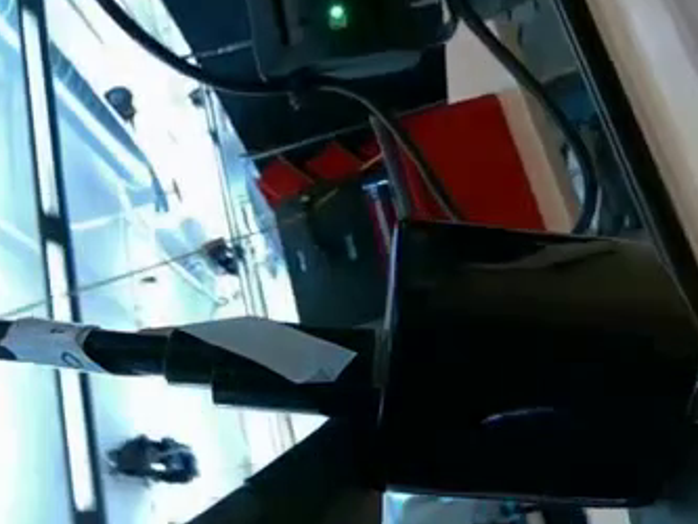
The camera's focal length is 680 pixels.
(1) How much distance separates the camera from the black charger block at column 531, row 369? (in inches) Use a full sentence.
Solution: The estimated depth of the black charger block at column 531, row 369 from the camera is 3.2 in.
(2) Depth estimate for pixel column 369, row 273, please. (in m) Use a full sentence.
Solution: In this image, the depth of pixel column 369, row 273 is roughly 3.010 m.
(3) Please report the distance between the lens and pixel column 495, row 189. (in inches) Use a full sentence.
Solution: Pixel column 495, row 189 has a depth from the camera of 46.7 in.
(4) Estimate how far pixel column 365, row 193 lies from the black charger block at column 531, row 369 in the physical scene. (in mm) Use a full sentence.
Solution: Going straight from the black charger block at column 531, row 369 to pixel column 365, row 193 covers 3088 mm.
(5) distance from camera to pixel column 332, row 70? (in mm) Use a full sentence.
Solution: Pixel column 332, row 70 is at a depth of 326 mm.
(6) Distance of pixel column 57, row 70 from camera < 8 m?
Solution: yep
